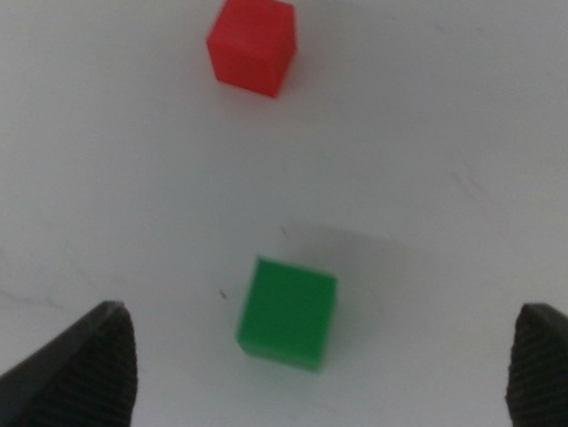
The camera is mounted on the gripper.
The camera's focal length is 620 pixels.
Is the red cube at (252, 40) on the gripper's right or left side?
Left

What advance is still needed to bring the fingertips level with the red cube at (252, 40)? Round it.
Approx. 0.36m

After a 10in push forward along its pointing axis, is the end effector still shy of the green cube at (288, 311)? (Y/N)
N

